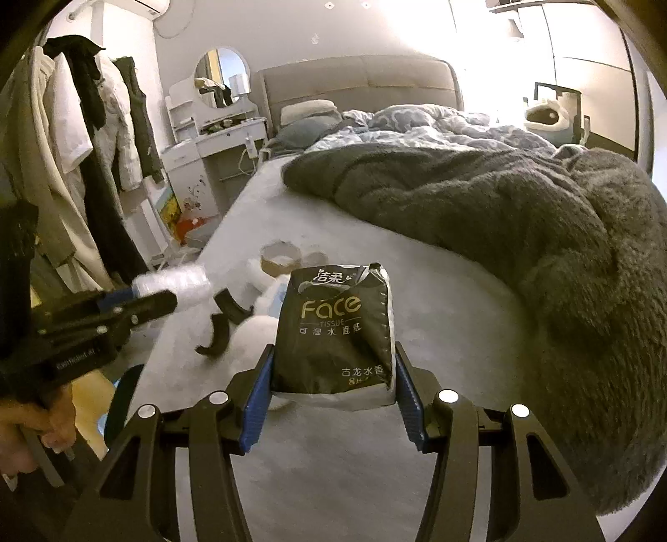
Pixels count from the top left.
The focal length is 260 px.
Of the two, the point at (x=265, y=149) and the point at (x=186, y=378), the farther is the point at (x=265, y=149).
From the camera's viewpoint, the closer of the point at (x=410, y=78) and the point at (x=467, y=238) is the point at (x=467, y=238).
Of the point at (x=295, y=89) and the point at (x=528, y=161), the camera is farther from the point at (x=295, y=89).
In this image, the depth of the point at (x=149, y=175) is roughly 0.90 m.
